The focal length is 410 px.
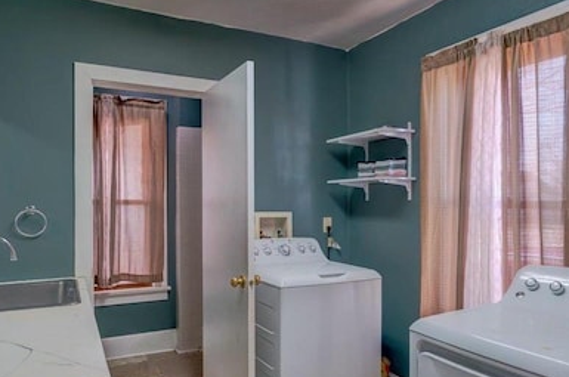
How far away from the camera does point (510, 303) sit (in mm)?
1719

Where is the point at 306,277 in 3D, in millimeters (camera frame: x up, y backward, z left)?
(-474, -2204, -115)

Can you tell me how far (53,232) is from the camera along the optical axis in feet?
7.57

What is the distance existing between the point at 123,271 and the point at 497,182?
2946 mm

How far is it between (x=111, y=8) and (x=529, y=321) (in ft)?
8.80

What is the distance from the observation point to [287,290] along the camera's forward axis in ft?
6.93

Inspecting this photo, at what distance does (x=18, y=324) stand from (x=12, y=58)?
5.14 feet

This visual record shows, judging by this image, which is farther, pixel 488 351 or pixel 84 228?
pixel 84 228

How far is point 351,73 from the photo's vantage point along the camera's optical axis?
3.25 metres

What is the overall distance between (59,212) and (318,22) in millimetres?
2014

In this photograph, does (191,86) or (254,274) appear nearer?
(254,274)

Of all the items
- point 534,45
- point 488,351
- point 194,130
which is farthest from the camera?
point 194,130

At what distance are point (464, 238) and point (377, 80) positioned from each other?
131cm

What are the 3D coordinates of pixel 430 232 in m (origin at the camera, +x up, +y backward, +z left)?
(-0.26, -2.45, -0.86)

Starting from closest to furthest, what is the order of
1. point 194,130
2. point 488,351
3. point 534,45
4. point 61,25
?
1. point 488,351
2. point 534,45
3. point 61,25
4. point 194,130

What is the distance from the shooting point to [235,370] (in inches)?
85.9

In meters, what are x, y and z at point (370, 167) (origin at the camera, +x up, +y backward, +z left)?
(0.14, -2.83, -0.58)

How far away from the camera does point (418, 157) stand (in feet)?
8.53

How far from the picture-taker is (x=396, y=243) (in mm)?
2774

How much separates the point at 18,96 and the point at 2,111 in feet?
0.39

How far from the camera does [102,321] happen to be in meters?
3.31

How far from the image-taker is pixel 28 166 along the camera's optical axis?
2.27 m

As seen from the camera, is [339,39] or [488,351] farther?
[339,39]
